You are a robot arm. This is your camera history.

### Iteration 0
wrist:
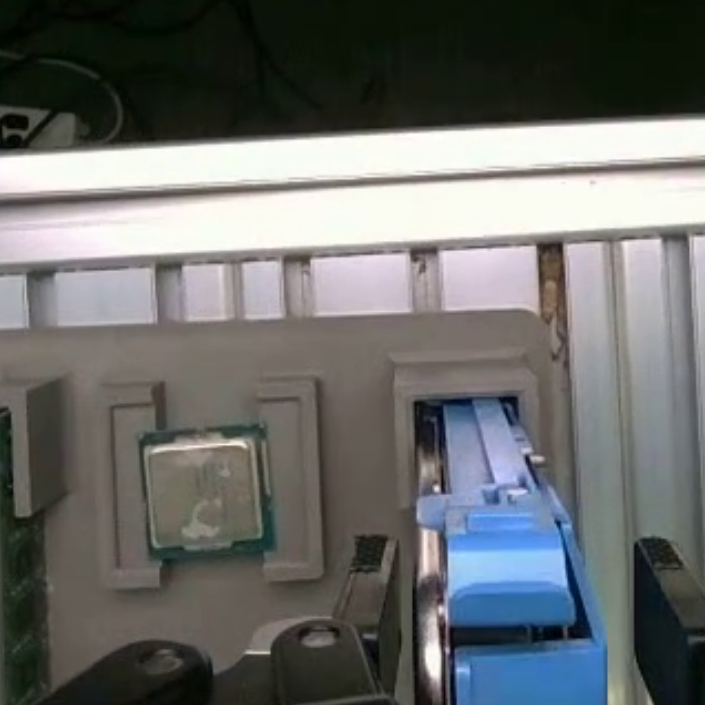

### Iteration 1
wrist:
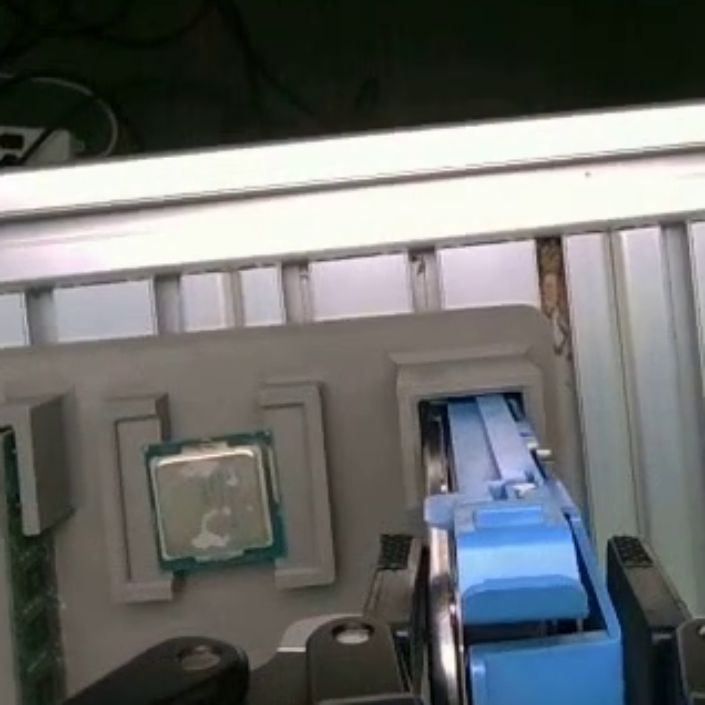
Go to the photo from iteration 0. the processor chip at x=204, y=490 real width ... 3.6 cm
